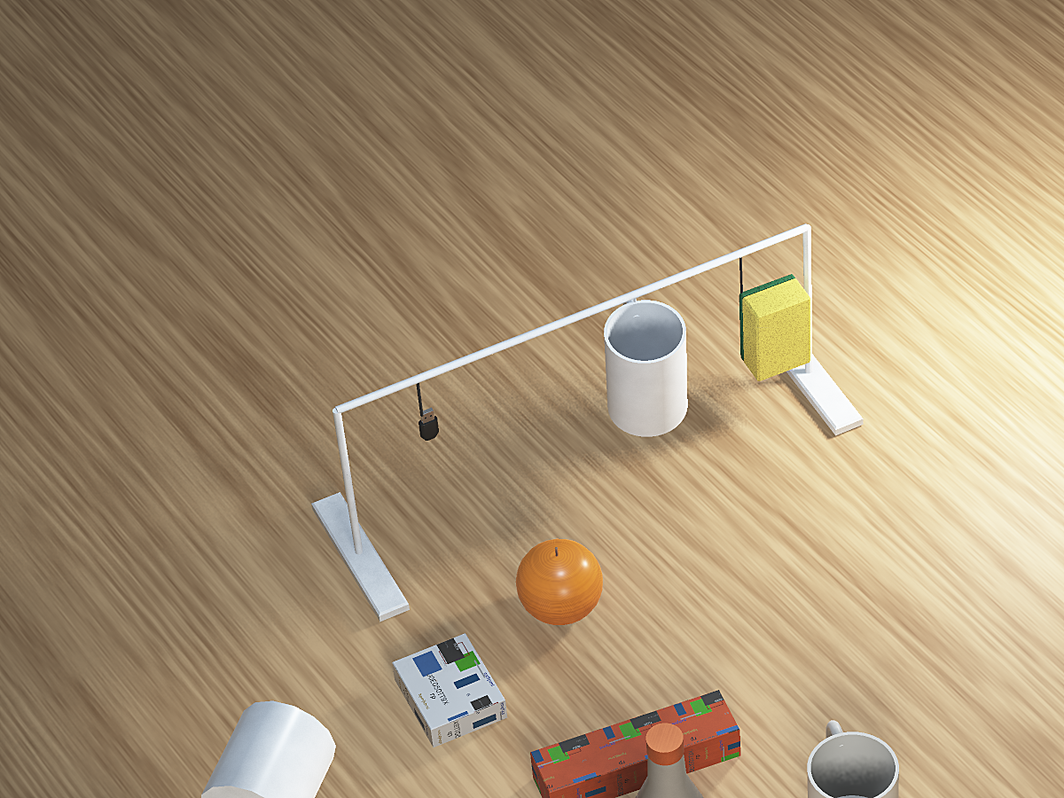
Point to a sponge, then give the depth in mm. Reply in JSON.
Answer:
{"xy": [775, 327], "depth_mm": 3178}

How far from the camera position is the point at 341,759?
9.919 ft

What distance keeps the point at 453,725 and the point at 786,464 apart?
1.454 ft

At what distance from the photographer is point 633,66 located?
3.651m

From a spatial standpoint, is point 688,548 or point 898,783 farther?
point 688,548

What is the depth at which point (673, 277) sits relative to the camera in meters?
3.123

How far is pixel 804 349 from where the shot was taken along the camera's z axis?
3.217m

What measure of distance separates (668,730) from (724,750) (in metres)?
0.263

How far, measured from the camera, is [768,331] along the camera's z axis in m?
3.177

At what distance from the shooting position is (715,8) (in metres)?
3.708

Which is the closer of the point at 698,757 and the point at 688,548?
the point at 698,757

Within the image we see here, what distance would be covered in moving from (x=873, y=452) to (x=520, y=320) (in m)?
0.394

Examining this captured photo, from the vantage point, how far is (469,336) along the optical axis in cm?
338.2

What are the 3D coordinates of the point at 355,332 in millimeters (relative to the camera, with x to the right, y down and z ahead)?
(-177, -67, 3398)

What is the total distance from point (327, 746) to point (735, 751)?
568 mm

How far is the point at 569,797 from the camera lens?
2.949 metres

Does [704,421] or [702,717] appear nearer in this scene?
[702,717]

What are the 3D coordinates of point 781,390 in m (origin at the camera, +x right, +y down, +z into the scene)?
(0.243, -0.008, 3.301)
